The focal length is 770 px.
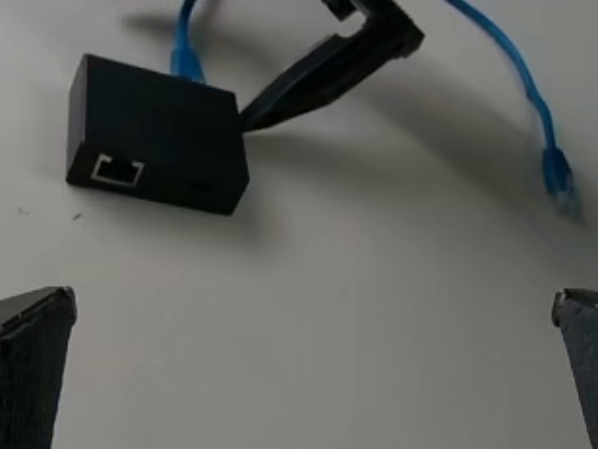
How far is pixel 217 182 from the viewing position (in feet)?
0.82

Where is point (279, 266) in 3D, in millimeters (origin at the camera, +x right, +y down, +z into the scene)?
(-7, 14, 255)

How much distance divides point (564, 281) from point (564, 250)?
2.0 centimetres

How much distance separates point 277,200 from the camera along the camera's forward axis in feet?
0.90

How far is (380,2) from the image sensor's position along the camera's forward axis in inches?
11.36

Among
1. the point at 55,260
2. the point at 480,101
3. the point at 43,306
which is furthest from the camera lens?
the point at 480,101

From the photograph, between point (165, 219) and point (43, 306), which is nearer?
point (43, 306)

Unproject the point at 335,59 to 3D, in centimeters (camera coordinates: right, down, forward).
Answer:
(1.3, -6.1, 28.6)

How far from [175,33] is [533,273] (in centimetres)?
17.4

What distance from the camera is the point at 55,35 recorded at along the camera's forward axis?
277 millimetres

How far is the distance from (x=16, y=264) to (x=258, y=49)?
0.529 ft

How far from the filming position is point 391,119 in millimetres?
343

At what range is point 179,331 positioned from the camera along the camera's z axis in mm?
219

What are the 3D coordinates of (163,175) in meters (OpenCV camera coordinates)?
(-0.043, -0.016, 0.241)

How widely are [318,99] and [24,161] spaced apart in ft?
0.37

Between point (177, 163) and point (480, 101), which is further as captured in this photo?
point (480, 101)

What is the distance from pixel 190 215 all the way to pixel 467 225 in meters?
0.12

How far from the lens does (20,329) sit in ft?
0.27

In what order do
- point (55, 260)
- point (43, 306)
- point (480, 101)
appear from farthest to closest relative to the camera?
point (480, 101) → point (55, 260) → point (43, 306)

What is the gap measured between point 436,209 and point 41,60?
6.38 inches

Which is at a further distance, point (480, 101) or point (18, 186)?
point (480, 101)

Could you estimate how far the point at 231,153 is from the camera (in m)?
0.26

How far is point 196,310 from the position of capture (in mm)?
227
